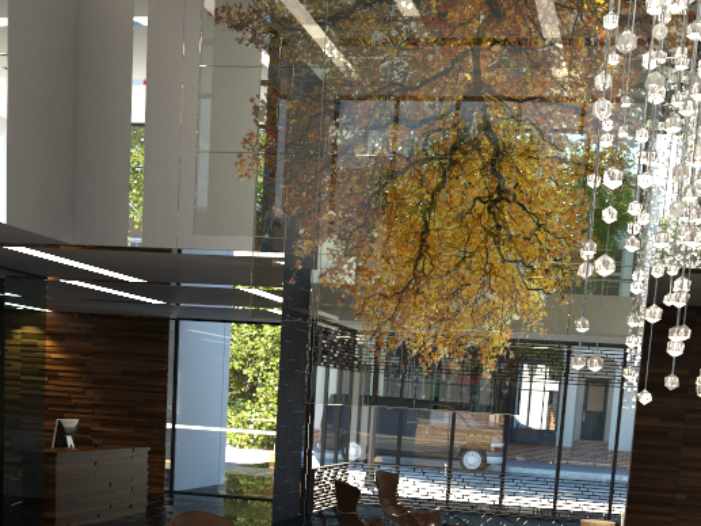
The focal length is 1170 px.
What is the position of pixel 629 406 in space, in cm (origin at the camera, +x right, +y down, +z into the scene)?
(210, 104, 884)

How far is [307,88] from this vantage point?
875 centimetres

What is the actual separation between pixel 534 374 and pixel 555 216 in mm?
1379

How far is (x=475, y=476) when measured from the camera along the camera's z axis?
9.05m

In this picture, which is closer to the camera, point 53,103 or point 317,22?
point 317,22

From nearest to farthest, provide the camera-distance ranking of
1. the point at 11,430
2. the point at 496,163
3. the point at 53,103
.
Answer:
1. the point at 496,163
2. the point at 53,103
3. the point at 11,430

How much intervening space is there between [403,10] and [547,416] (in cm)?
299

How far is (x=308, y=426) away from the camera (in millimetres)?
9409

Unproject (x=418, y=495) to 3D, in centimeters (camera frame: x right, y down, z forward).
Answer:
(53, 178, 913)

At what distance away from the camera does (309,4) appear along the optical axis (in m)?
8.81

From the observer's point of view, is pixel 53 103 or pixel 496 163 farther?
pixel 53 103

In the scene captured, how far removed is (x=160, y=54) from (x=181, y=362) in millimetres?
9962

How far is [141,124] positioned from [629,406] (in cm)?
445

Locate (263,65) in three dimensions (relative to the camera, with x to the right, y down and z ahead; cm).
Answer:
(-60, -129, 884)

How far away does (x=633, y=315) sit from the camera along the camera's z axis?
10.5 feet

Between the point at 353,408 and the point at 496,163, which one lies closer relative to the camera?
the point at 496,163

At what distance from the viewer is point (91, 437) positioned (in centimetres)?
1926

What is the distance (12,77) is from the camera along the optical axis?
30.2ft

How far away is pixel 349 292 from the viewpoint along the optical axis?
27.9 ft

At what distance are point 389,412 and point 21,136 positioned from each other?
3.40 m

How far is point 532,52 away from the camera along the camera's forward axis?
331 inches

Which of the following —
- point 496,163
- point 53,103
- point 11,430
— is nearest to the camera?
point 496,163

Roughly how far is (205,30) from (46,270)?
14.5 feet
